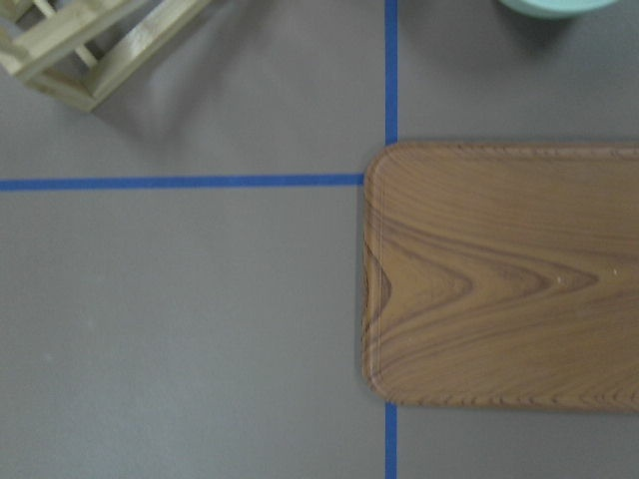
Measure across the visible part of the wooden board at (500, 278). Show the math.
Real size ≈ 21.1 cm
Endpoints: (500, 406), (502, 144)
Size in pixels = √((502 − 500)² + (406 − 144)²) = 262 px
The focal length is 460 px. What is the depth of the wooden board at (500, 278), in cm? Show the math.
Distance = focal length × real size / size in pixels = 460 × 21.1 / 262 = 37.0 cm
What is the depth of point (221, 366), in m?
0.406
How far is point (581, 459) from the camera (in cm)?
38.4
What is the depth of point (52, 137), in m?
0.407
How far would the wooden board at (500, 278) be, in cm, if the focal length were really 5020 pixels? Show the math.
Distance = focal length × real size / size in pixels = 5020 × 21.1 / 262 = 404.3 cm
